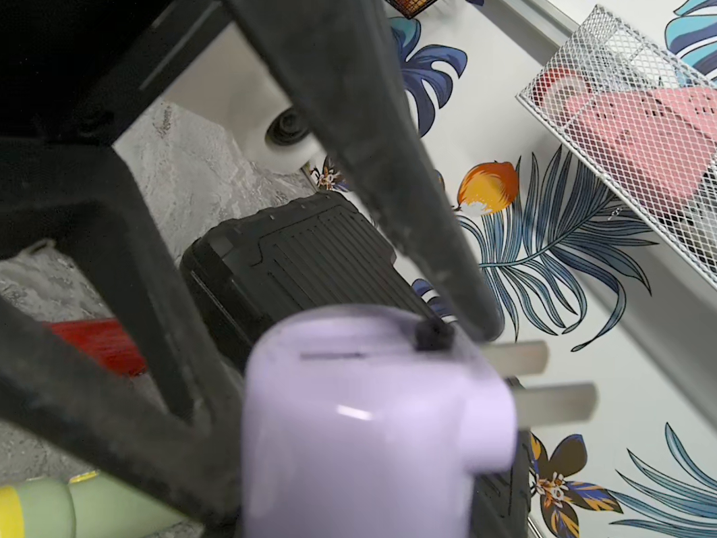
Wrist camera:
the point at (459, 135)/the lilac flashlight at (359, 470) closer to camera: the lilac flashlight at (359, 470)
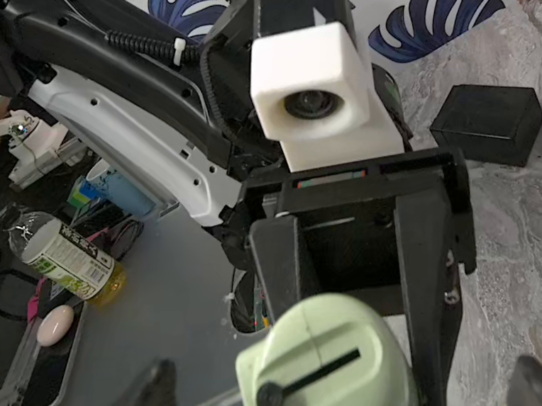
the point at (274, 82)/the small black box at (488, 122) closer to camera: the point at (274, 82)
